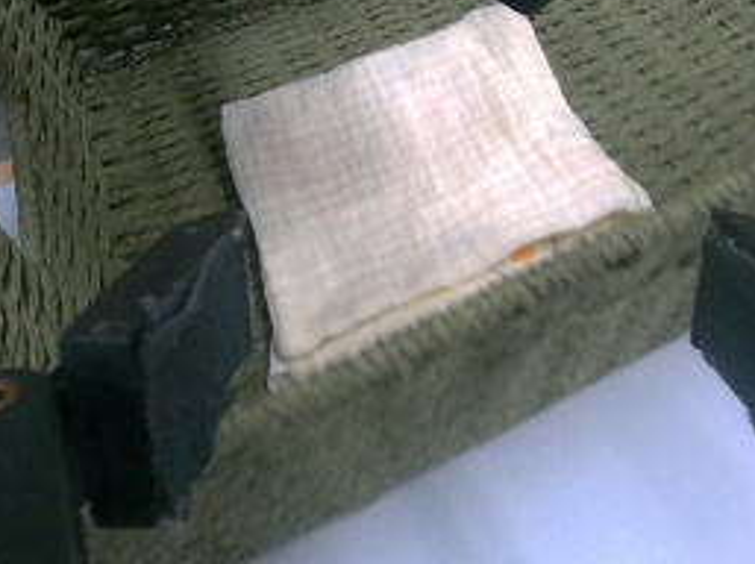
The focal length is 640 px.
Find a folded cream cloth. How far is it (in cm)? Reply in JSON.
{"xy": [421, 174], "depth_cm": 26.1}
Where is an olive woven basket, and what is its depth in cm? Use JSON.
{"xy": [738, 48], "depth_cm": 31.3}
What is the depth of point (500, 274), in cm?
22.7
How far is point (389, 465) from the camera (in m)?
0.18
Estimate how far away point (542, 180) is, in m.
0.25
